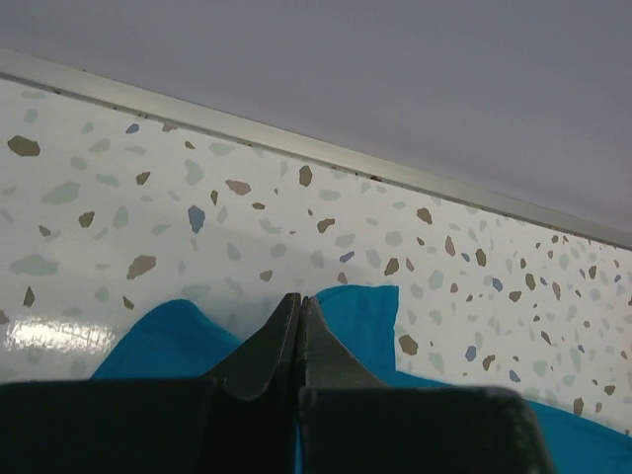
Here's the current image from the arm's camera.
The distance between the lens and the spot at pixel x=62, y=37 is 25.7 cm.
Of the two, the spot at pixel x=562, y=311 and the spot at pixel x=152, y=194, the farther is the spot at pixel x=562, y=311.
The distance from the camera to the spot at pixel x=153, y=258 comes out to 27.7 cm.
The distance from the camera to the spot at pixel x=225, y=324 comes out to 28.5 cm.
